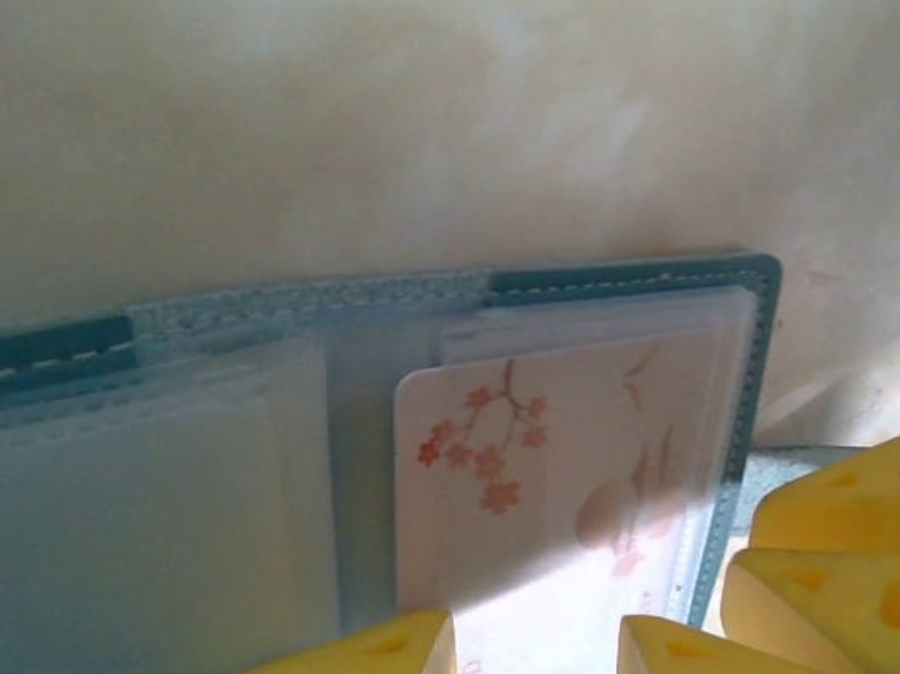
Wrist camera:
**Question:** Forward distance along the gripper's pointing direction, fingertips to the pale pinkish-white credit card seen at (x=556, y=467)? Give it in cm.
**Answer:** 1.4

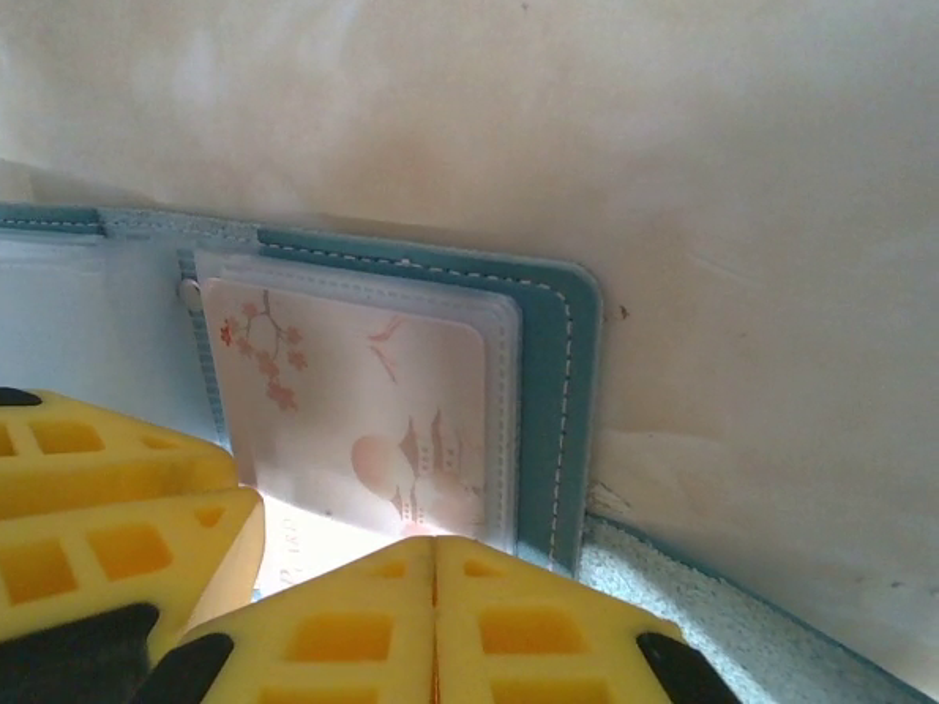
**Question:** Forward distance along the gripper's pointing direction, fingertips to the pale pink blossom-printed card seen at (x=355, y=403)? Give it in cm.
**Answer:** 1.8

